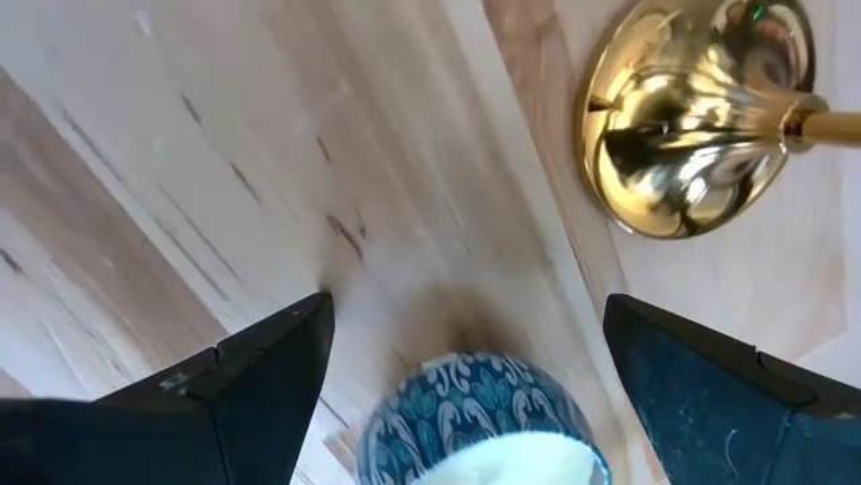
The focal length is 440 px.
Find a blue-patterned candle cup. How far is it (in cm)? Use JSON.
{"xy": [482, 408], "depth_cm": 9.7}
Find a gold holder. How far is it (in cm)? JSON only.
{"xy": [697, 112], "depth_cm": 9.9}
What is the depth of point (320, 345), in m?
0.096
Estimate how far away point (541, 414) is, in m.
0.100
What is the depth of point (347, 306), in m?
0.110
